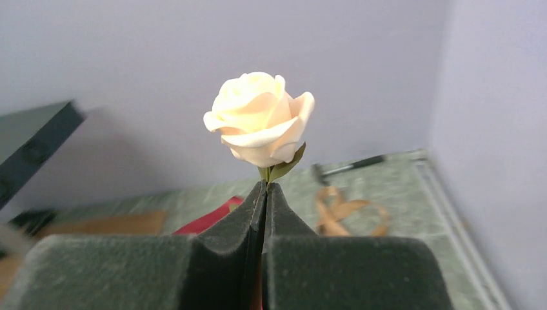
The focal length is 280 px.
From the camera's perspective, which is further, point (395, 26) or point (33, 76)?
point (33, 76)

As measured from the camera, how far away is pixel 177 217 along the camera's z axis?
26.55 inches

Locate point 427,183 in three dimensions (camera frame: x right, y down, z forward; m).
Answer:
(0.316, 0.062, 0.592)

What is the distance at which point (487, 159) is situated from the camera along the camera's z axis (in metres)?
0.436

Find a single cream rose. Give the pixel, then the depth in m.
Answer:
(258, 116), 0.114 m

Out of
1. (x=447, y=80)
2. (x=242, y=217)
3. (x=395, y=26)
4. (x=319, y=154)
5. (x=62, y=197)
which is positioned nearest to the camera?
(x=242, y=217)

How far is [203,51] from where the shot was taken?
49.4 centimetres

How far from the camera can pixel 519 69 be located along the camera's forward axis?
1.112 ft

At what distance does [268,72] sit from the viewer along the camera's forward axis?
0.523 metres

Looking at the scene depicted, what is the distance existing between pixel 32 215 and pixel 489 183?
3.575ft

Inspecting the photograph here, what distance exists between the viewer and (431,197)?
1.844 ft

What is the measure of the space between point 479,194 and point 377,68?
28.4 centimetres

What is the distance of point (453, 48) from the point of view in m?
0.471

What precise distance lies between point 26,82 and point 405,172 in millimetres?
786

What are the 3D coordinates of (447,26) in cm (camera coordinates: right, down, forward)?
(28.9, -21.7, 47.2)

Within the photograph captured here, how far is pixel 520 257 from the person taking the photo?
1.310 feet

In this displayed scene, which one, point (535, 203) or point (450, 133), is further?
point (450, 133)

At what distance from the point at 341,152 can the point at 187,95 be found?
0.367 metres
